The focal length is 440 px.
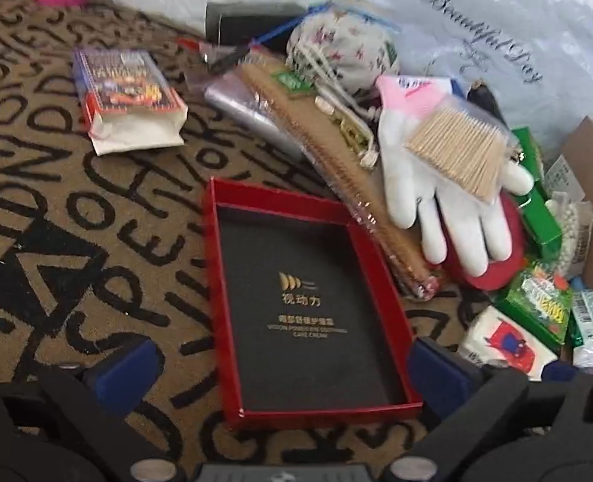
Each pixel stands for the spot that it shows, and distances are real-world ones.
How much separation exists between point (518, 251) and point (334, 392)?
0.615ft

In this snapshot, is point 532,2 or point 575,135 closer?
point 532,2

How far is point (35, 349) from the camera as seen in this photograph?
0.484 ft

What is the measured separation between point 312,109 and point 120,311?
0.615ft

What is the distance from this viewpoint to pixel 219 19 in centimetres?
35.1

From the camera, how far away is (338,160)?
10.63 inches

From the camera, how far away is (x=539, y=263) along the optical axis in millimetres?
306

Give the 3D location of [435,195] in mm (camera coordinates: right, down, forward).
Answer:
(93, -30, 284)

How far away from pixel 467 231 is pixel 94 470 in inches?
10.22

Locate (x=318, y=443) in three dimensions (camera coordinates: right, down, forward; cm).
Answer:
(1.0, 8.6, 17.4)

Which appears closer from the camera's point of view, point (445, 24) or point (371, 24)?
point (371, 24)

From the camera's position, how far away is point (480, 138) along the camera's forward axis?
297 mm

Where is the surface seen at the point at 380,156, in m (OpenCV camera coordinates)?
(0.056, -0.057, 0.289)

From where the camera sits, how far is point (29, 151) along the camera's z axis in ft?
0.706

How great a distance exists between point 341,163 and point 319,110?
2.02 inches

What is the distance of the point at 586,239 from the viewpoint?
34.4cm

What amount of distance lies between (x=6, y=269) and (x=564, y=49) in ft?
1.798

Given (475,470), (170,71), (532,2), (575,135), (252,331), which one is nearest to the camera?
(475,470)

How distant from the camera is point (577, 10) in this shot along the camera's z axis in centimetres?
37.0

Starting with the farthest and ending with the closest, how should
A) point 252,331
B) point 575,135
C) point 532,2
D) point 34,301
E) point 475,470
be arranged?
point 575,135
point 532,2
point 252,331
point 34,301
point 475,470

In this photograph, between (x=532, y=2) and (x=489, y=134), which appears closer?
(x=489, y=134)

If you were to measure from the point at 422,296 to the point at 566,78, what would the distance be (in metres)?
0.371

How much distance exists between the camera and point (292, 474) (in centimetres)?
6.0
